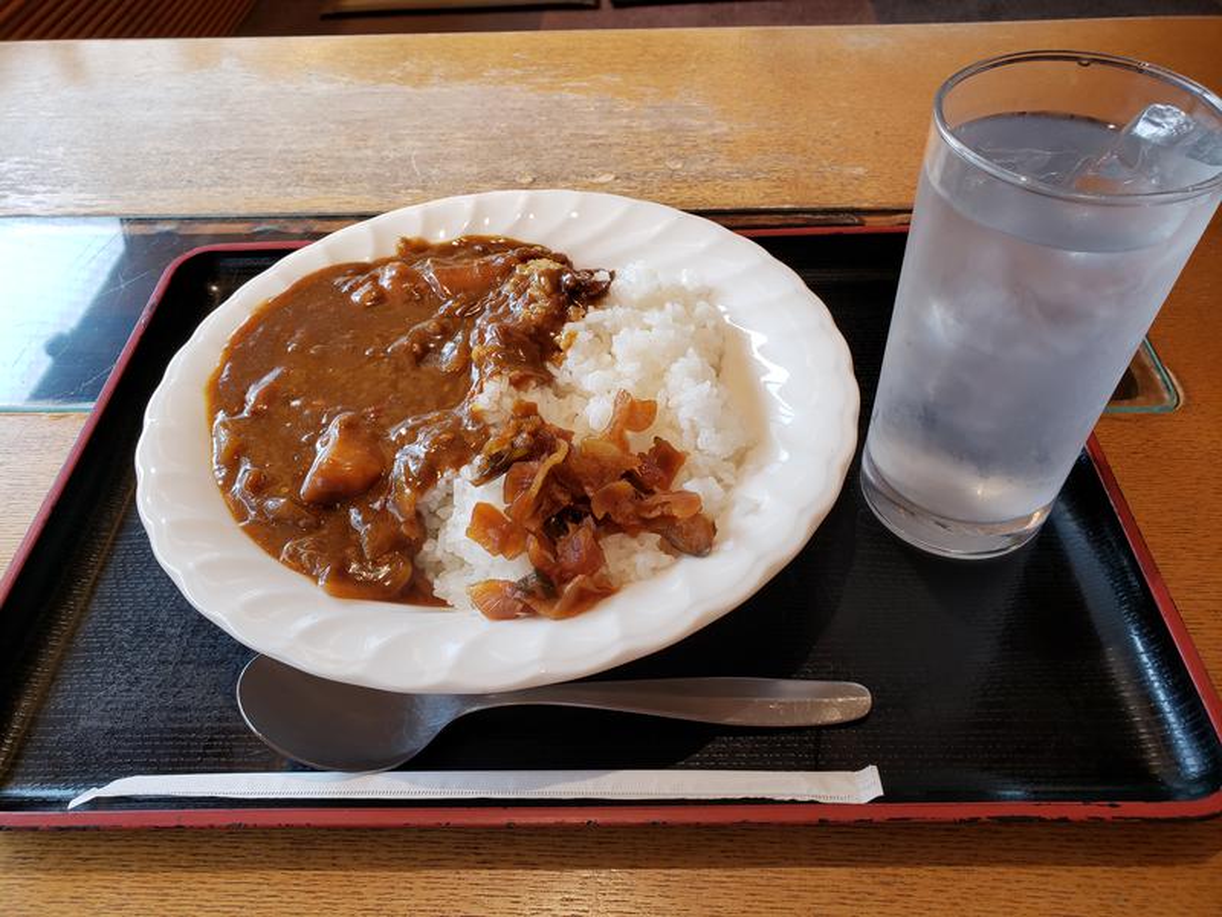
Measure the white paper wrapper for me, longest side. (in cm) 21.7 cm
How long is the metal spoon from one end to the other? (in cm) 17.6 cm
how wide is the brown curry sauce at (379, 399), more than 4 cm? yes
